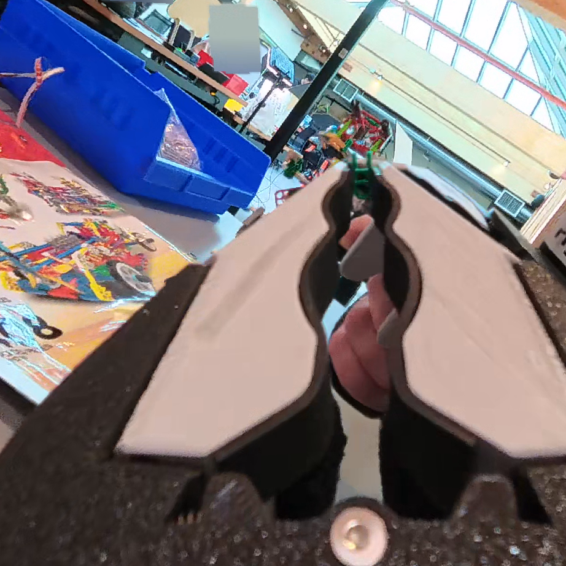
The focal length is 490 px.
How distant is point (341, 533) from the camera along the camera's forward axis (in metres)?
0.06

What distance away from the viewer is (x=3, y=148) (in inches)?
17.27

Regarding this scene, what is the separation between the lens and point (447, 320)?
8.0 centimetres

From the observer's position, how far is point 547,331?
0.247ft

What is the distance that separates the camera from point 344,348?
0.25 meters

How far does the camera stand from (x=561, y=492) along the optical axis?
0.188 feet

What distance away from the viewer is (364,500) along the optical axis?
0.30 meters

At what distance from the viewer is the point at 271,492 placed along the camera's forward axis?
7.8 centimetres
